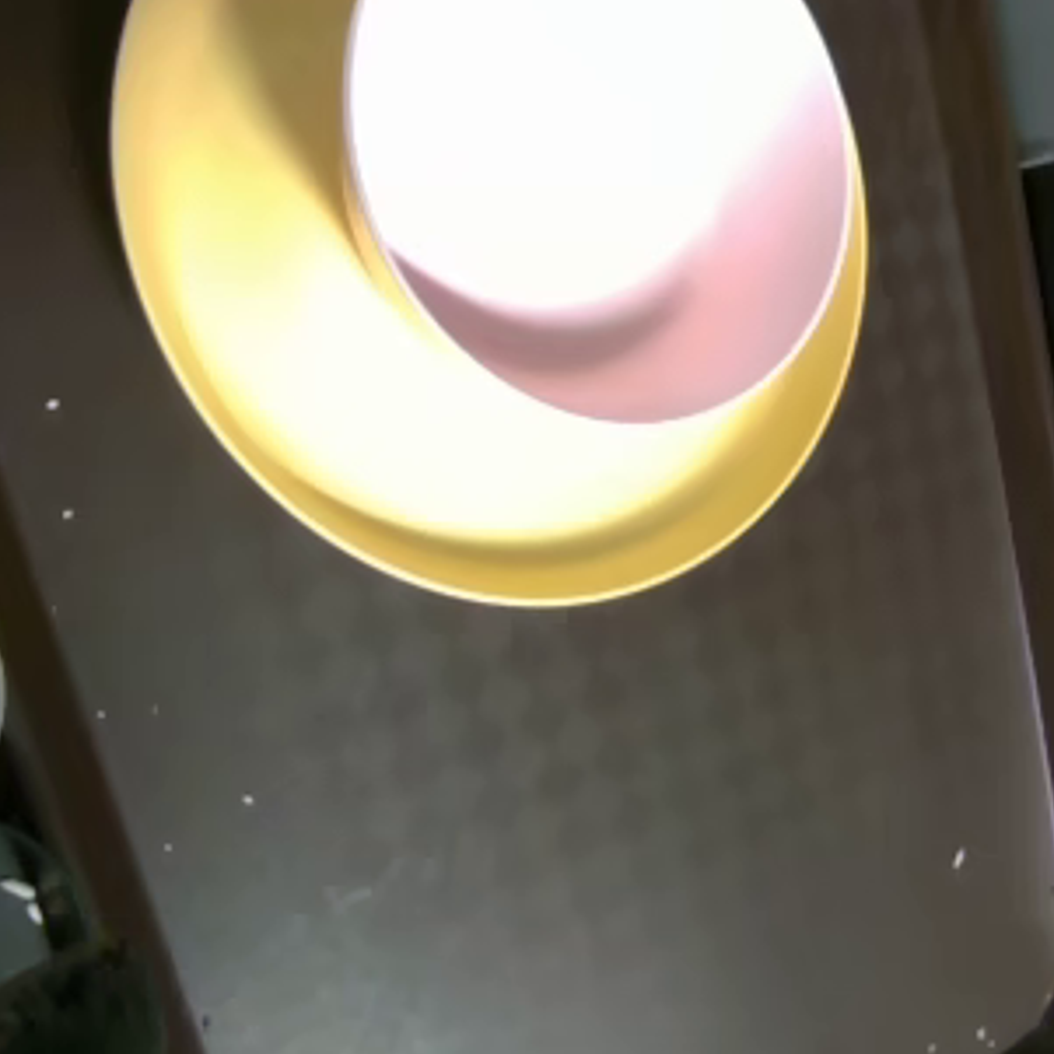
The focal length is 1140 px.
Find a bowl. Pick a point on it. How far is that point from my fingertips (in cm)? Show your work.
Where the fingertips would meet: pixel (649, 997), depth ~ 9.5 cm
Bowl: pixel (600, 155), depth ~ 28.7 cm
Forward = object depth - fingertip depth = 28.7 - 9.5 = 19.2 cm
Right of the fingertips ~ -1.4 cm
Down from the fingertips ~ -14.4 cm
Straight-line distance = sqrt(forward**2 + right**2 + down**2) = sqrt(19.2**2 + (-1.4)**2 + (-14.4)**2) = 24.0 cm
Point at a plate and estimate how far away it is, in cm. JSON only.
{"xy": [516, 502], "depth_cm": 28.3}
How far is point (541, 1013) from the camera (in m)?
0.30
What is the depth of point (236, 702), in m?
0.26
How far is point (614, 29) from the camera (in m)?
0.28
